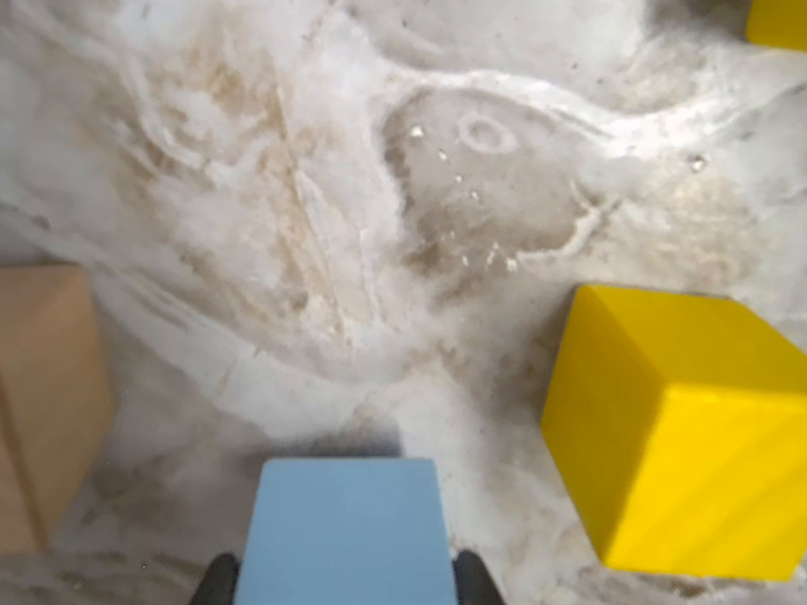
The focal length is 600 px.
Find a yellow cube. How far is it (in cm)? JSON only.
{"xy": [704, 434], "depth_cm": 7.7}
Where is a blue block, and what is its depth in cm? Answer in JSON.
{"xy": [344, 593], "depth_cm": 7.8}
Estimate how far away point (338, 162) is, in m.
0.094
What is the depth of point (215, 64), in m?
0.089
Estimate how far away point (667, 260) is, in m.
0.101
